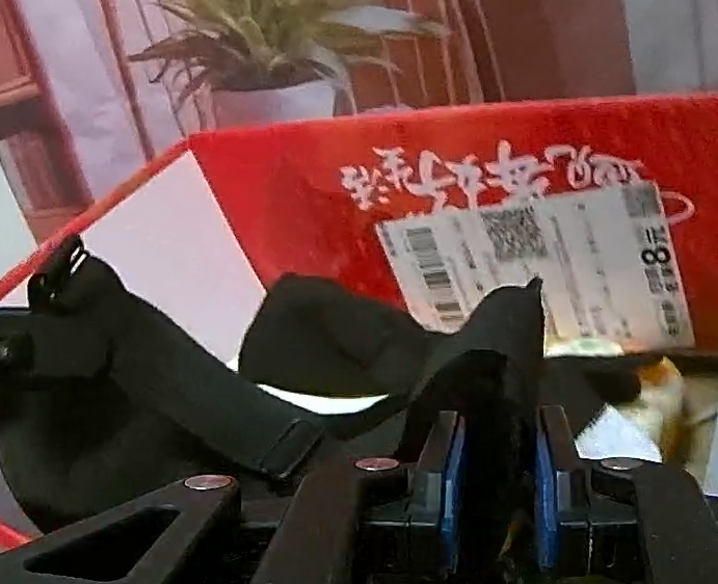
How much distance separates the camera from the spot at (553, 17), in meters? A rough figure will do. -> 0.54 meters
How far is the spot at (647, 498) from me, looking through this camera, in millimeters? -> 86 millimeters
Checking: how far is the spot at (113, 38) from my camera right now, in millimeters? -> 765 millimeters
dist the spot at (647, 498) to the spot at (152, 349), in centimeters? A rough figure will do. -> 17 centimeters
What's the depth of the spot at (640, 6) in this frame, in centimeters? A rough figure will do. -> 50 centimeters
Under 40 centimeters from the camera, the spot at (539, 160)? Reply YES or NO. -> YES
